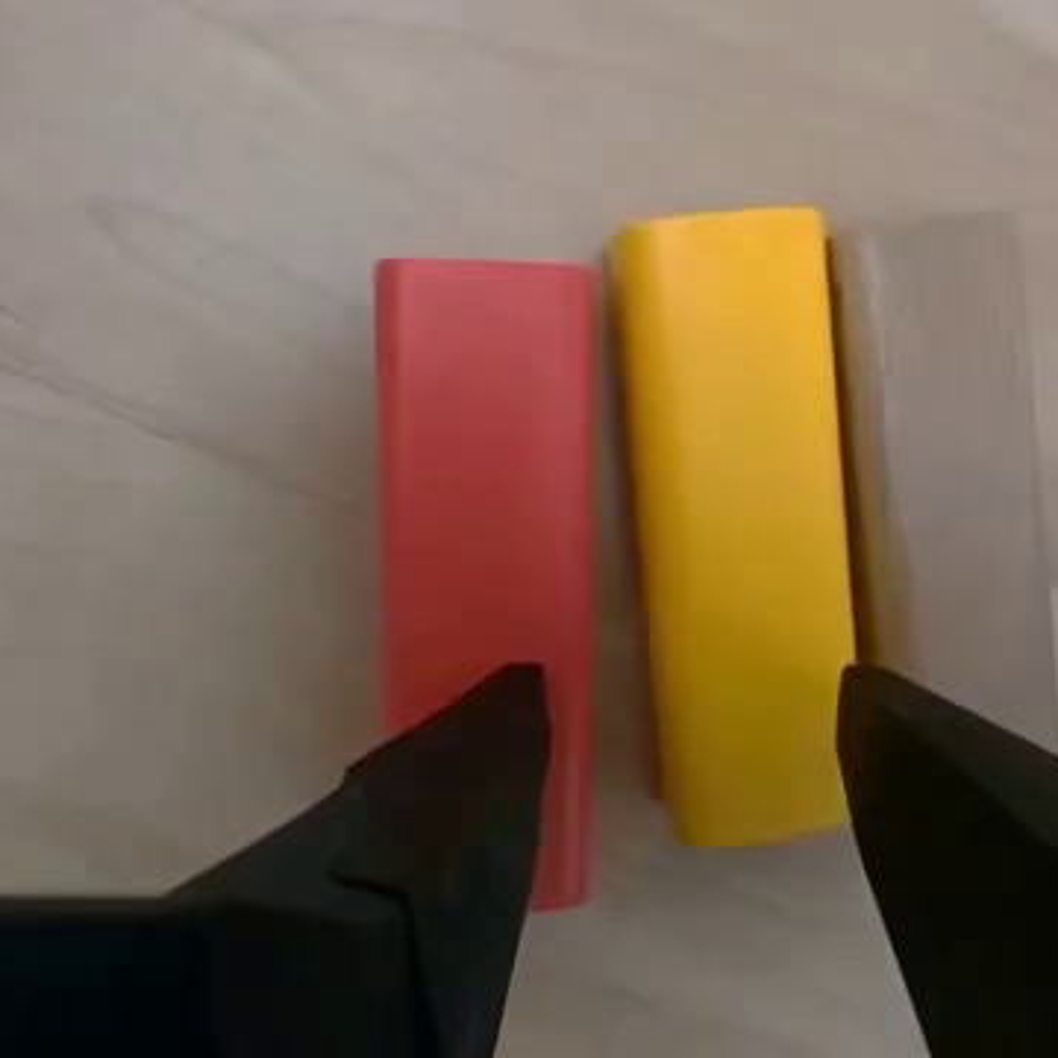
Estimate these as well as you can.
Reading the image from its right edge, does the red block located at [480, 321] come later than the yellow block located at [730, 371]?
Yes
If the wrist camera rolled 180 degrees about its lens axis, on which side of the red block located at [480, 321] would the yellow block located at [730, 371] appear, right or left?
Left
